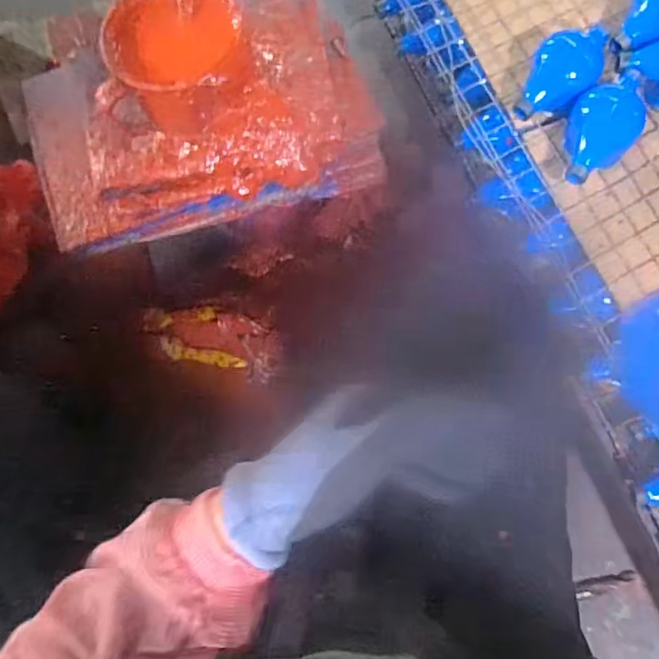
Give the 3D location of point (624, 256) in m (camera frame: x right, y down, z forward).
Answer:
(0.354, -0.088, 0.638)

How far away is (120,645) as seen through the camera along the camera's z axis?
300 millimetres

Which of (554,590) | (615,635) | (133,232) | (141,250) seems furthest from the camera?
(141,250)

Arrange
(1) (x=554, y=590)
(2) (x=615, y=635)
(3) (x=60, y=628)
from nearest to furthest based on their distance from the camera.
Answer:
1. (3) (x=60, y=628)
2. (1) (x=554, y=590)
3. (2) (x=615, y=635)

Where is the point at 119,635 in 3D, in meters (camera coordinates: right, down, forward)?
(-0.104, 0.153, 0.299)

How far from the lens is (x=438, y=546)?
1.396 feet

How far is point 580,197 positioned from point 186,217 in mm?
478

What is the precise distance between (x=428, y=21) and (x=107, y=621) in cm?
75.8

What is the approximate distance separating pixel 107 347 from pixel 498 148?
621 mm

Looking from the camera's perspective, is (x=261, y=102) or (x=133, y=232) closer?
(x=261, y=102)

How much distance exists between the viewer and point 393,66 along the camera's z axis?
98.6 cm

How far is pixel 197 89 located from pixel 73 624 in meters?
0.44

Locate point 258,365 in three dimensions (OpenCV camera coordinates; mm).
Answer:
(-103, 52, 856)

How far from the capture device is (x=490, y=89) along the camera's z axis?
27.64 inches

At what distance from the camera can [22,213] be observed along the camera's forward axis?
0.79 m

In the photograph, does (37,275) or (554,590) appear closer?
(554,590)

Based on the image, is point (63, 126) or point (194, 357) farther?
point (194, 357)

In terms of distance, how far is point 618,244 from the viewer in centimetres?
64.6

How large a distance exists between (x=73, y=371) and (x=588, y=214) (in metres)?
0.73

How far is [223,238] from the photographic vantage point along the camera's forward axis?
0.85 meters

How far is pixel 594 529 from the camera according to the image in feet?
2.46

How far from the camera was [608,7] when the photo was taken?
71.3cm

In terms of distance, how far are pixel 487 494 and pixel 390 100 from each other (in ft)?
2.63
